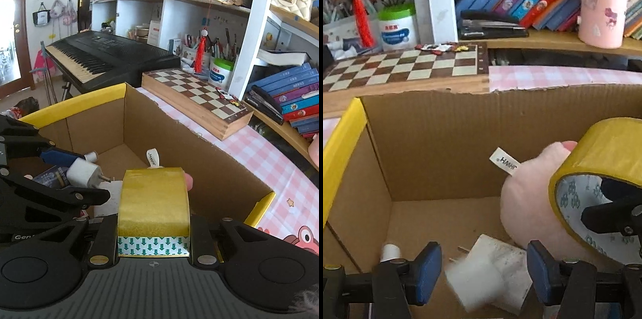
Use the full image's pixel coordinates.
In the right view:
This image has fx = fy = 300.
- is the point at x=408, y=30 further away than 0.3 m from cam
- Yes.
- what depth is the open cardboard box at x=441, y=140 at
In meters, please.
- The open cardboard box at x=441, y=140 sits about 0.228 m away.
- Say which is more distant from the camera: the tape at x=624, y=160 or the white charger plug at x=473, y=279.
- The white charger plug sits farther back.
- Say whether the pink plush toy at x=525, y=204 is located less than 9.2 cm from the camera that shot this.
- No.
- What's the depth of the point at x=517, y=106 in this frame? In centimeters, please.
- It's roughly 20.9 cm from the lens.
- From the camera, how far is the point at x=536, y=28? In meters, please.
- About 0.539 m from the camera.
